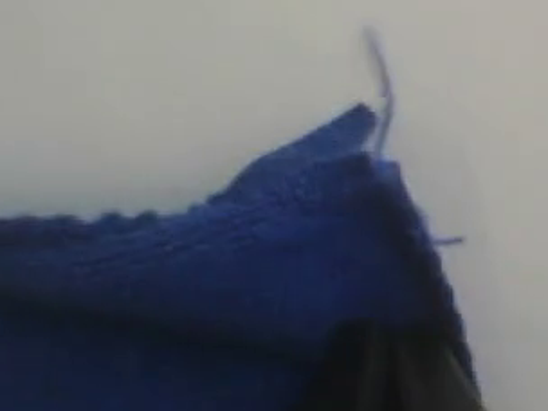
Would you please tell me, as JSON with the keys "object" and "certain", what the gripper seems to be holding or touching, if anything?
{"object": "blue fabric", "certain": false}

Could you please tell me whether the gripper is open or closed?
It's too dark and blurry to tell.

Quick sanity check: the surface at (408, 244) more than 90 mm out from the camera? True or false?
true

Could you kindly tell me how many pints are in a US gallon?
Eight pints.

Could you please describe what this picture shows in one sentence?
A slightly blurry close-up shows the corner of a piece of blue fabric with loose threads against a plain pale surface, with a dark, blurry shape at the bottom edge.

Please tell me the depth of the slightly bunched towel near (31, 379) as seen from the camera. A rough figure will do.
About 121 mm.

